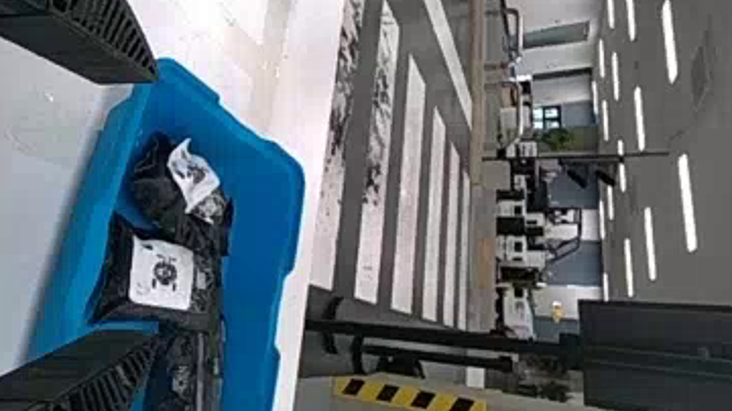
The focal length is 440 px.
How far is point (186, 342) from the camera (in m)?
0.398
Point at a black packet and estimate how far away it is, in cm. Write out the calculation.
Pixel: (198, 230)
Endpoints: (141, 161), (229, 249)
Size in the image = sqrt((229 - 141)^2 + (249 - 161)^2) = 124 px
Physical size ≈ 11.7 cm
Depth = focal length * physical size / size in the image = 440 * 11.7 / 124 = 41.5 cm
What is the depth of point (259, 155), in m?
0.459
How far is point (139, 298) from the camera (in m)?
0.340
